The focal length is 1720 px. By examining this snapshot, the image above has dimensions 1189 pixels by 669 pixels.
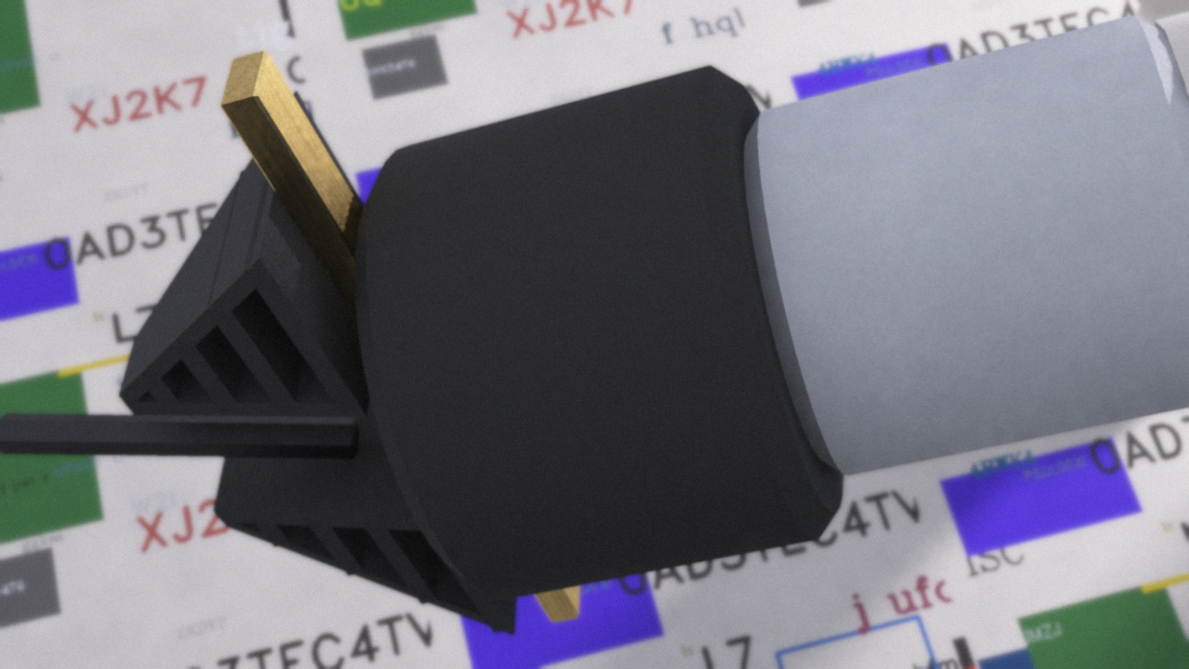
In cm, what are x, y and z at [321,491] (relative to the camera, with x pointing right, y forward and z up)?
(-4.8, 30.0, -2.7)

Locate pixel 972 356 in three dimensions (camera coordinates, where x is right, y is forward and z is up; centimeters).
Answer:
(5.3, 24.1, -0.3)

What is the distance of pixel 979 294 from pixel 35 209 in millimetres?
595

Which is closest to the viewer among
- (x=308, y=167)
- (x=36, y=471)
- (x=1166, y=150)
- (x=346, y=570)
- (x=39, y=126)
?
(x=1166, y=150)

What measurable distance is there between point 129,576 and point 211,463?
0.055 meters

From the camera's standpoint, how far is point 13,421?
29.8 centimetres

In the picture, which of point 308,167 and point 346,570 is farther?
point 346,570

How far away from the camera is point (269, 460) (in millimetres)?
309

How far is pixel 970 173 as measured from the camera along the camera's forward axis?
0.239m

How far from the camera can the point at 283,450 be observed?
11.74 inches

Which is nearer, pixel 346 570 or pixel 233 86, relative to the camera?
pixel 233 86

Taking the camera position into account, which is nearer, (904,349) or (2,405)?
(904,349)

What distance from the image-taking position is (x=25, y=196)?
2.472 ft

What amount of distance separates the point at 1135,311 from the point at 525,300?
8.4cm

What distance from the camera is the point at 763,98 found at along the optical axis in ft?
2.552

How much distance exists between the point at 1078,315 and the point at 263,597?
1.626 feet

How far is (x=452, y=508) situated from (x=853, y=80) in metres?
0.565

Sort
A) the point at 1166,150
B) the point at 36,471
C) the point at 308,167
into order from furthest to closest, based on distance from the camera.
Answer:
the point at 36,471
the point at 308,167
the point at 1166,150

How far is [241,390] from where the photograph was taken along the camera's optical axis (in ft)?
0.907

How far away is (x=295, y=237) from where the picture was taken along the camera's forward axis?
25.6 centimetres

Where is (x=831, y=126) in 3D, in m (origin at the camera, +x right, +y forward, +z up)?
(0.035, 0.252, 0.030)

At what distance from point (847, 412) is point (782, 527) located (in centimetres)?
2.1

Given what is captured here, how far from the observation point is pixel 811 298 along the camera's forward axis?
24.3 centimetres
